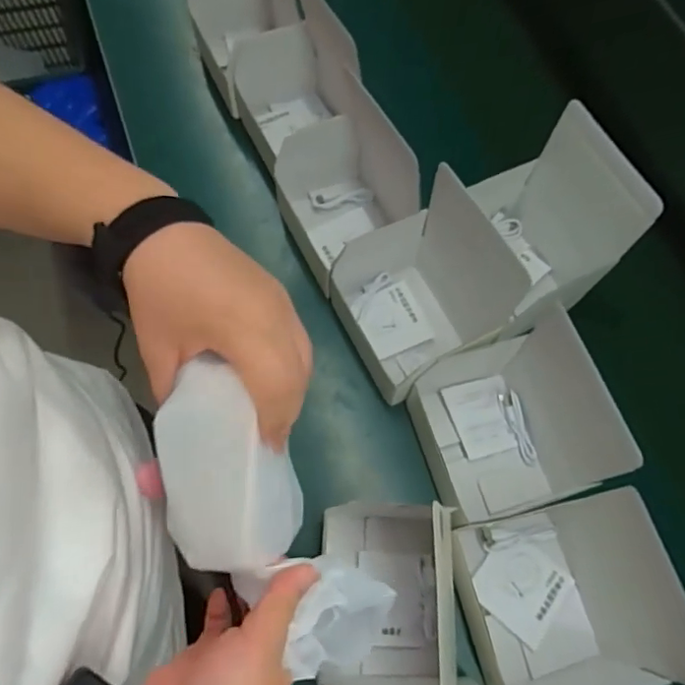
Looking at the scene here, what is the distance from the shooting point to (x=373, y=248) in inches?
23.47

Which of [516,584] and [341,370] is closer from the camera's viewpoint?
[516,584]

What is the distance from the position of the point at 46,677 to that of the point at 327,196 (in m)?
0.57

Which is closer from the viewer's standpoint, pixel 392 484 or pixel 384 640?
pixel 384 640

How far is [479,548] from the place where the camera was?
0.55 meters

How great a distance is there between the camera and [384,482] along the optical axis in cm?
58.4

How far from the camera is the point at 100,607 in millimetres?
299

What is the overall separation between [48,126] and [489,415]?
478 mm

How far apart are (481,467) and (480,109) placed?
0.78 metres

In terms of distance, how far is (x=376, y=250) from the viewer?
605 millimetres

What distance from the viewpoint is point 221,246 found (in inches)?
13.10

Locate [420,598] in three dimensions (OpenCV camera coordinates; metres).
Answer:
(0.076, 0.248, 0.538)

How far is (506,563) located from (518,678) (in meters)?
0.10

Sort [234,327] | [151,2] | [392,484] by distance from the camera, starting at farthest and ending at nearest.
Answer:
[151,2] → [392,484] → [234,327]

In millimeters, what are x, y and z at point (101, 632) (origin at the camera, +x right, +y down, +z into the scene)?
(-129, 156, 299)

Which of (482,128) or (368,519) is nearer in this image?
(368,519)

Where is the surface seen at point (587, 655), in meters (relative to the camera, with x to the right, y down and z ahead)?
(0.234, 0.299, 0.531)

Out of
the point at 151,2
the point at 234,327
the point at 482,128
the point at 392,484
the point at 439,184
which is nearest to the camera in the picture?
the point at 234,327

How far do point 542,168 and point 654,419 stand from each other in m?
0.38

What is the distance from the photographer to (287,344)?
0.997 ft

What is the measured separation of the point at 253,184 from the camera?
0.75 meters

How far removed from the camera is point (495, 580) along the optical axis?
0.54 metres

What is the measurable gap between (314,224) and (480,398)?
28.6cm
